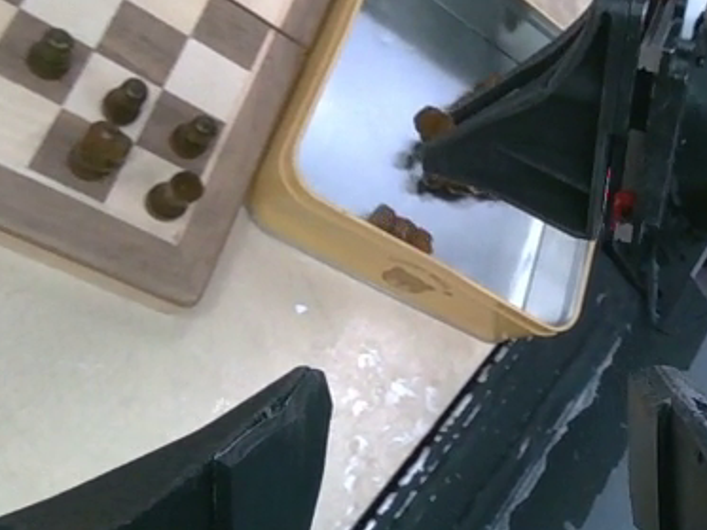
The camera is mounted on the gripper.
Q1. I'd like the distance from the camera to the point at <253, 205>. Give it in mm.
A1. Roughly 412mm

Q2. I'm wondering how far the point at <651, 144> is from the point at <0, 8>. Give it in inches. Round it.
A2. Roughly 10in

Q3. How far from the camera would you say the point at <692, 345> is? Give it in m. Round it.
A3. Roughly 0.55m

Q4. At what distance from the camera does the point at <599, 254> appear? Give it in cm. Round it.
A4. Roughly 53cm

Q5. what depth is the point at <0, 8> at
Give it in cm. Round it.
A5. Roughly 36cm

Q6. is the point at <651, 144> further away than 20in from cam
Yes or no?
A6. No

